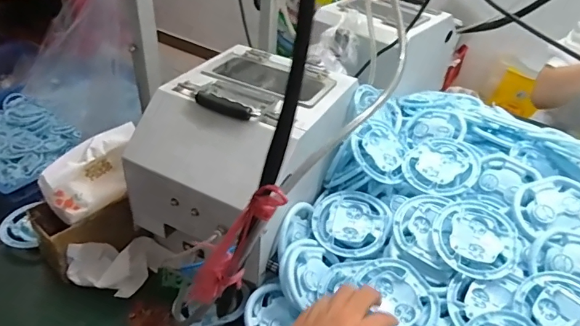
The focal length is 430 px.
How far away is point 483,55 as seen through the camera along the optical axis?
2073 mm

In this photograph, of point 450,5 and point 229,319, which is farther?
point 450,5

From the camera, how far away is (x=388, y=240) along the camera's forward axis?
57.7cm

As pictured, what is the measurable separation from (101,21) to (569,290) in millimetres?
745

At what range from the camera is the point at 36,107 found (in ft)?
5.265

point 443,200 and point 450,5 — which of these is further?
point 450,5

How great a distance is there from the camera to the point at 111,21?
2.313 feet

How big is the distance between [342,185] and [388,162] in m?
0.078

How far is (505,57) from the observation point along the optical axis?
2.049m

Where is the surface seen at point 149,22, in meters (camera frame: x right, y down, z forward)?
(-0.229, -0.230, 0.708)

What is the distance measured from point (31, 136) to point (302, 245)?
1309 mm

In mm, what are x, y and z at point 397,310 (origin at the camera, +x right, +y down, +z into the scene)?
(128, 175, 514)

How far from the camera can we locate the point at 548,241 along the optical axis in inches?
21.02

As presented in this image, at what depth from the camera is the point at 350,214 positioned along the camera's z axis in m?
0.610

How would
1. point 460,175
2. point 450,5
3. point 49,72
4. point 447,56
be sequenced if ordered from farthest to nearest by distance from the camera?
point 450,5
point 447,56
point 49,72
point 460,175

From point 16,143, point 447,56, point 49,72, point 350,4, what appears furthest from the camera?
point 16,143

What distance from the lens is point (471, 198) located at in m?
0.609

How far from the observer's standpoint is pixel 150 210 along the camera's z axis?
640mm

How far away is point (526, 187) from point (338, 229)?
10.12 inches

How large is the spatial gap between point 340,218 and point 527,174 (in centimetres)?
26.8

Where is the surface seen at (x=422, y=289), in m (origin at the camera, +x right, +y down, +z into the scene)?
(0.160, 0.152, 0.522)

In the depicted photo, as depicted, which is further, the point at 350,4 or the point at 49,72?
the point at 350,4

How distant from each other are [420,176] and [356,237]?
136 millimetres
